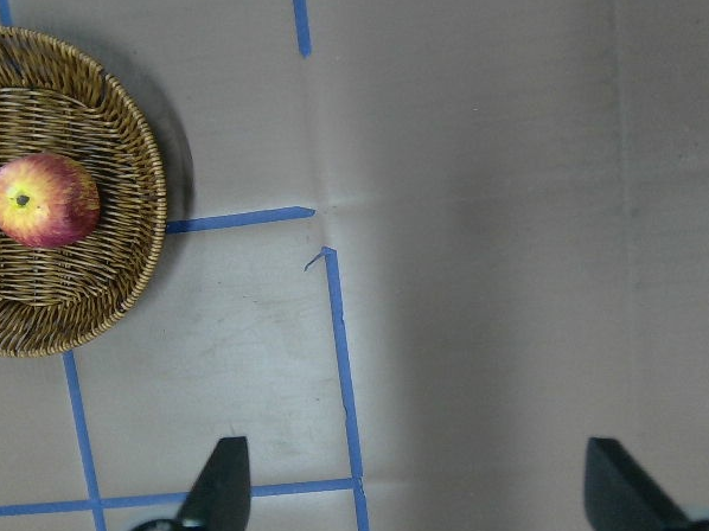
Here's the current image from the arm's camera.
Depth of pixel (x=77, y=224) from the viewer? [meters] around 0.426 m
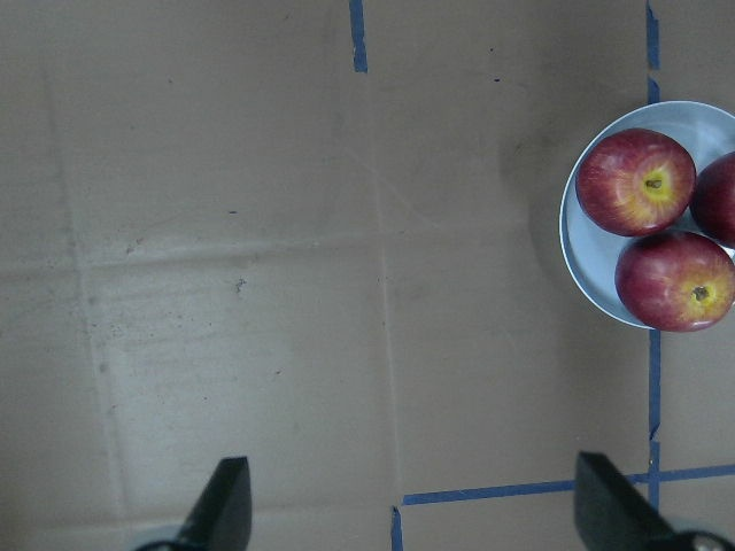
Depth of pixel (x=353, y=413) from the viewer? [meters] around 0.464 m
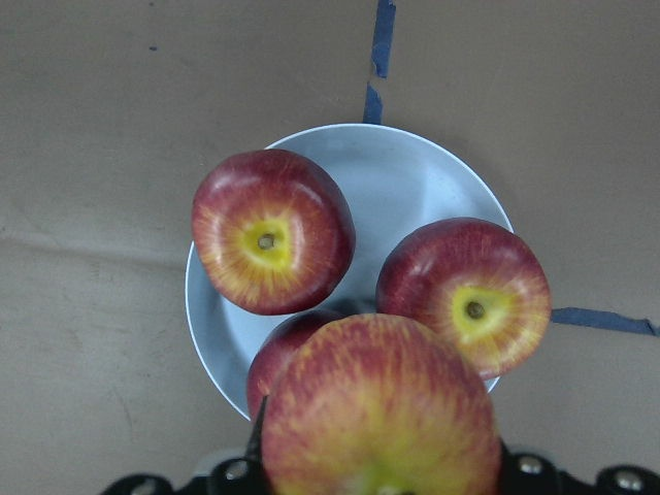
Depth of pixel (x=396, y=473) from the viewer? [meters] around 0.110 m
